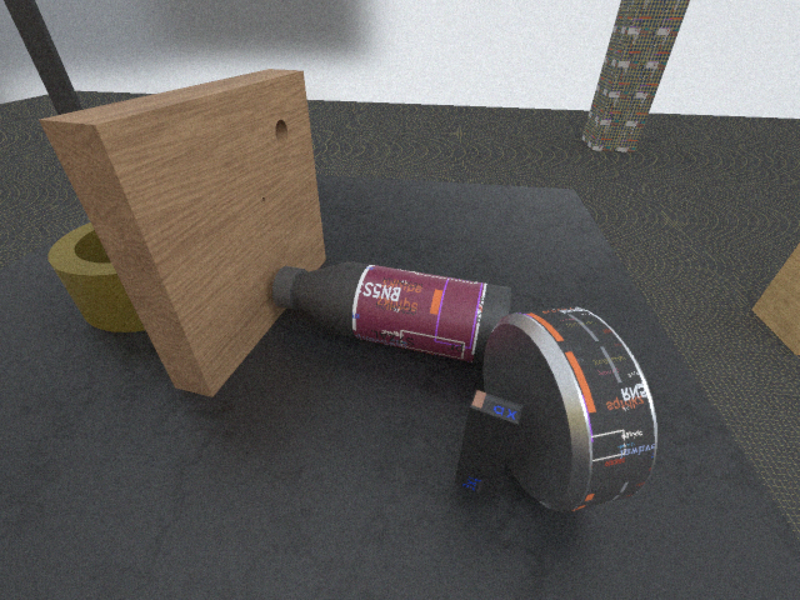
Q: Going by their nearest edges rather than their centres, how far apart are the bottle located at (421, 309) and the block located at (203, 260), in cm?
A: 0.6
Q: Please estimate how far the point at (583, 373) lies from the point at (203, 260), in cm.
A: 18.6
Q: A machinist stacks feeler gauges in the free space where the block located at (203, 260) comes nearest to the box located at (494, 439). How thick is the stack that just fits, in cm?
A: 14.7
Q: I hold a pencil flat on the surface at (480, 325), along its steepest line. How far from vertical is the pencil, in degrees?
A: 36
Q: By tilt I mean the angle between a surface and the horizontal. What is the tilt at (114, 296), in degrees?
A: 90
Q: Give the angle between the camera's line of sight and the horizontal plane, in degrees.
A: 37
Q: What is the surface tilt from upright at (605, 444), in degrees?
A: 34
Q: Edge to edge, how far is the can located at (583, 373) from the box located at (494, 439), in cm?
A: 0.6
